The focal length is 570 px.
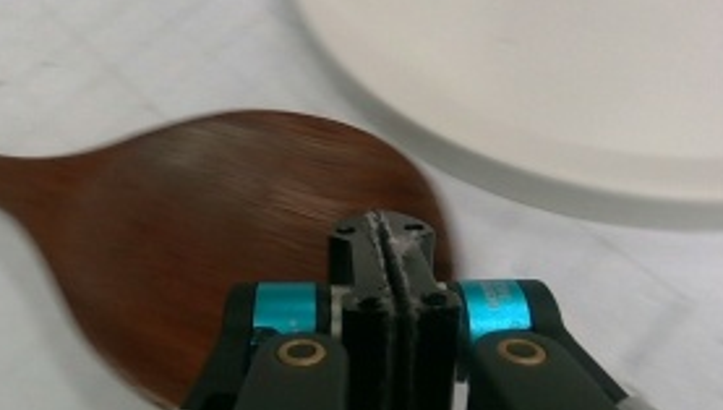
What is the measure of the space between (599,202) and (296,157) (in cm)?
6.9

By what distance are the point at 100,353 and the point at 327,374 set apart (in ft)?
0.247

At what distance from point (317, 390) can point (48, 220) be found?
0.331 feet

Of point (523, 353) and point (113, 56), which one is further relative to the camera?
point (113, 56)

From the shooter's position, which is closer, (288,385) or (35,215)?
(288,385)

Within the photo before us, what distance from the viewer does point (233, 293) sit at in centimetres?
7.8

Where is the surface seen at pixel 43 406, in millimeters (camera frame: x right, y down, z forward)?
(-72, 46, 121)

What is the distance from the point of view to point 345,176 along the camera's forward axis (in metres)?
0.129

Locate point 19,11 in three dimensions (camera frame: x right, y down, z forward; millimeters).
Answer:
(-116, -65, 186)

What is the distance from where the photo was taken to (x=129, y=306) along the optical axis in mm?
115

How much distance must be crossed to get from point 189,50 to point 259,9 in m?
0.026

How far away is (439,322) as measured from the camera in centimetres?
7.4

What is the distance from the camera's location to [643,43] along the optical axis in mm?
147

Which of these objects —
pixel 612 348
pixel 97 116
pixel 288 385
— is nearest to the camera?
pixel 288 385

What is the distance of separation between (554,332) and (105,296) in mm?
90

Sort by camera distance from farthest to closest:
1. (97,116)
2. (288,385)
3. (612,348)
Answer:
(97,116), (612,348), (288,385)

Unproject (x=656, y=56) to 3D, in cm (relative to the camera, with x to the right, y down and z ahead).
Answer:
(7.1, -3.6, 14.4)

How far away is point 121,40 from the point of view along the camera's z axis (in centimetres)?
17.6

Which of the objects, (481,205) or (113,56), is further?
(113,56)

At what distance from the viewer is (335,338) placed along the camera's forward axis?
0.075 metres

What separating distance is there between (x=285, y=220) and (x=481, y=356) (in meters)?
0.065

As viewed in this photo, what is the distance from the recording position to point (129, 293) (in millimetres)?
116

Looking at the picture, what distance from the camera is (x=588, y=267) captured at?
0.130m
